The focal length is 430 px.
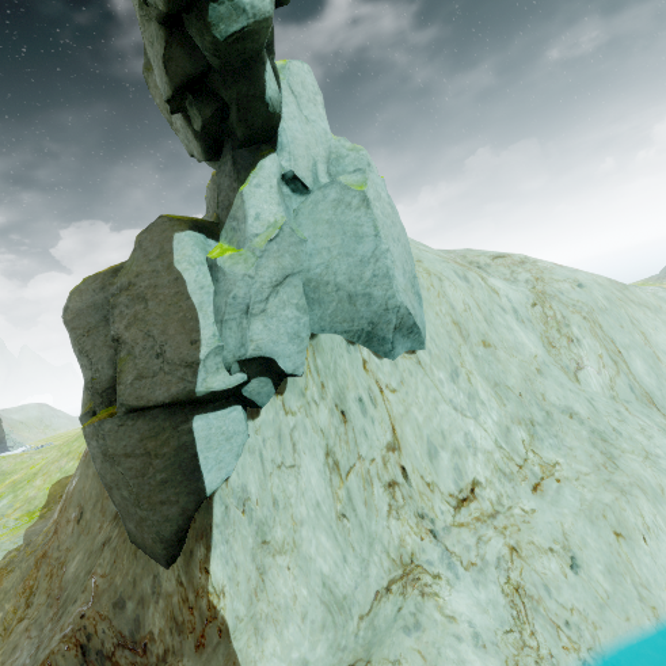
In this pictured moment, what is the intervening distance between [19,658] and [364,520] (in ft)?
41.2

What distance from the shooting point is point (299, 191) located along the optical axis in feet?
49.0

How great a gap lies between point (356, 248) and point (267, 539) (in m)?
9.62

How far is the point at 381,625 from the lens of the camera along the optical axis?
1211 centimetres

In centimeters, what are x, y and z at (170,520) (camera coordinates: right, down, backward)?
(-527, 597, -1400)

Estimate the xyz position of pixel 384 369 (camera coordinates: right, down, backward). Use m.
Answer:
(1.65, 1.16, -14.71)

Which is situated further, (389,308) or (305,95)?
(305,95)

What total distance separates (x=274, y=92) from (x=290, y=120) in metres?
1.85

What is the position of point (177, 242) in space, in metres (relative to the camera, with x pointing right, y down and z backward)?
(-5.46, -3.19, -14.53)

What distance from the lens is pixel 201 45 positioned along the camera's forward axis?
11.4 m

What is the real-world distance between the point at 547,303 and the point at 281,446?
11117 millimetres

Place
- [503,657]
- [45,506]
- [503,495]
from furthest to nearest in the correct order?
1. [45,506]
2. [503,495]
3. [503,657]

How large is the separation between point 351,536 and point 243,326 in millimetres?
7151

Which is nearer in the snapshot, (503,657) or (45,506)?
(503,657)

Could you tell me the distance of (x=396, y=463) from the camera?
543 inches

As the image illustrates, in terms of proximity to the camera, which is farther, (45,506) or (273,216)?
(45,506)

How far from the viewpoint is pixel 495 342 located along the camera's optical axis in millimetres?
15748

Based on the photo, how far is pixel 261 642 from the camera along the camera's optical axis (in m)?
12.8

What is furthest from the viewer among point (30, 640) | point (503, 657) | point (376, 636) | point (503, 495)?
point (30, 640)

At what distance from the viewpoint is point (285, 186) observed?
578 inches

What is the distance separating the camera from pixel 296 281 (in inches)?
565

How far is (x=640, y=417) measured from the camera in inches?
600

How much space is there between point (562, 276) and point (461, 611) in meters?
12.7
